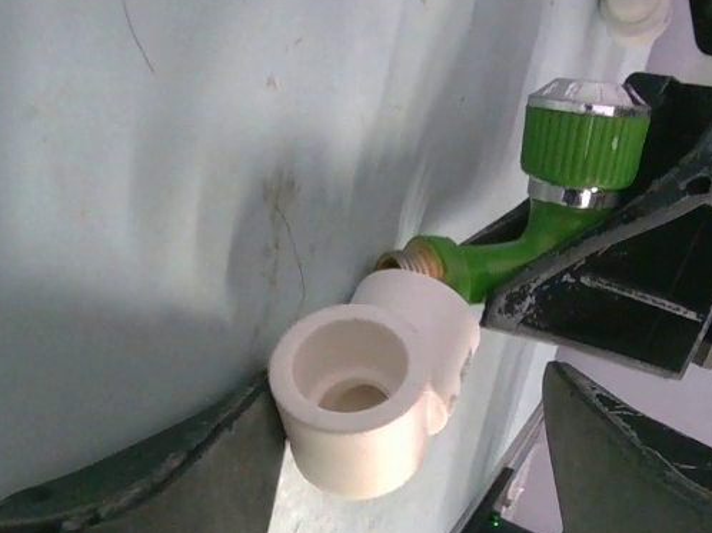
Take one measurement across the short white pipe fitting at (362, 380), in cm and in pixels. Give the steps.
Actual size: about 6.1 cm
Endpoints: (304, 475), (427, 277)
Size in the image = sqrt((427 - 304)^2 + (475 - 277)^2) = 233 px
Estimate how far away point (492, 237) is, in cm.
20.9
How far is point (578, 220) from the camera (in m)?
0.195
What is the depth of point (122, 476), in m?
0.082
